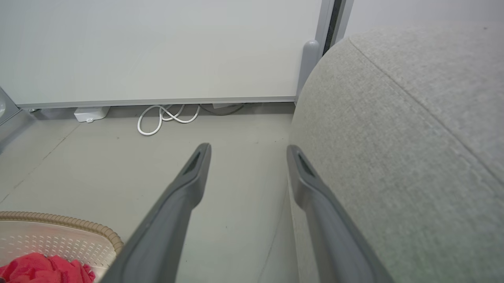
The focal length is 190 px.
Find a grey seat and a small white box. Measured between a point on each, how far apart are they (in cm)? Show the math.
Grey seat: at (393, 137), depth ~ 10.9 cm
Small white box: at (90, 113), depth ~ 63.8 cm
Difference in the image plane ~ 63.2 cm
Depth difference = 63.8 - 10.9 = 52.9 cm
Distance = sqrt(difference in the image plane**2 + depth difference**2) = sqrt(63.2**2 + 52.9**2) = 82.4 cm
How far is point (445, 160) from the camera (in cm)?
8.4
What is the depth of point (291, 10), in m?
0.438
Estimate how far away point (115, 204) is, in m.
0.426
